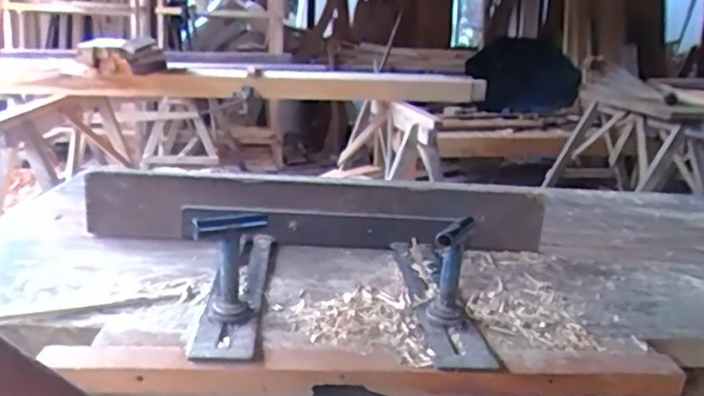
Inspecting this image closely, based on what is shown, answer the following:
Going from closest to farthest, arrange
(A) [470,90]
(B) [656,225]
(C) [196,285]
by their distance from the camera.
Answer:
(C) [196,285]
(B) [656,225]
(A) [470,90]

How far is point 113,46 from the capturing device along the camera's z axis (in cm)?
255.7

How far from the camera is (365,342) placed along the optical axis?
0.627 metres

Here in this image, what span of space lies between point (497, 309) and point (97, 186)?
1.891 ft

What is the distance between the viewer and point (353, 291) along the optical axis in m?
0.738

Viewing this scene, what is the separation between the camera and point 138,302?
68.0 cm

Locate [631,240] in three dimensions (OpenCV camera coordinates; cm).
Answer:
(46.8, 7.1, 100.5)

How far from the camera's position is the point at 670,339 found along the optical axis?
2.203 ft

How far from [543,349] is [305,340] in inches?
9.99

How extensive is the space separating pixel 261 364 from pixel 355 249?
0.325 m

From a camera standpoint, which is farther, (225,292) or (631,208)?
(631,208)

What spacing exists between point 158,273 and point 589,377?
51.4 cm

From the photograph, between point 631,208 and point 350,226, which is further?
point 631,208

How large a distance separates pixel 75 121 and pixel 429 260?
2.334 metres

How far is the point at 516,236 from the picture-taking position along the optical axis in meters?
0.915

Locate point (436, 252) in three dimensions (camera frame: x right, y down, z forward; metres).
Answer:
(0.122, 0.078, 0.863)

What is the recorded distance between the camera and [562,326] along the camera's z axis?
68.7cm

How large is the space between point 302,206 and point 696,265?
1.993 feet

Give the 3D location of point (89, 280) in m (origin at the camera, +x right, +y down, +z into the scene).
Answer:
(-0.319, 0.100, 0.729)

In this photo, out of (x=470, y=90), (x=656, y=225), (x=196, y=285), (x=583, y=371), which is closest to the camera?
(x=583, y=371)

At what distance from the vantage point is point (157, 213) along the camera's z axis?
2.874 feet

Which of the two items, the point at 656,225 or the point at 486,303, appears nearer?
the point at 486,303

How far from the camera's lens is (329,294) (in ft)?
2.426
